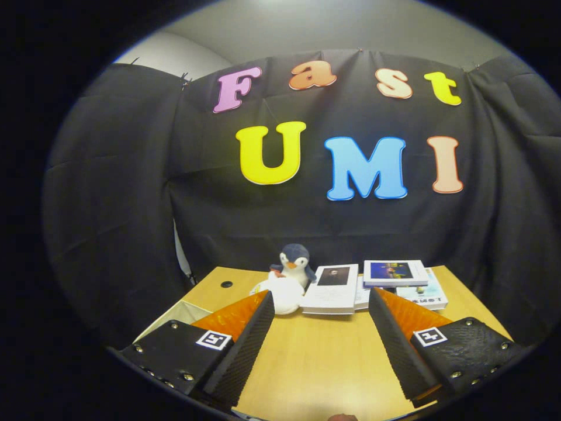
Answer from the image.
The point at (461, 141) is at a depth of 21.3 inches.
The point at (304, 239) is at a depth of 34.4 inches.
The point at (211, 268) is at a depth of 41.9 inches.
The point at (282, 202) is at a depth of 34.1 inches.
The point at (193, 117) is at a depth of 35.8 inches.
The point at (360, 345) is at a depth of 14.2 inches.
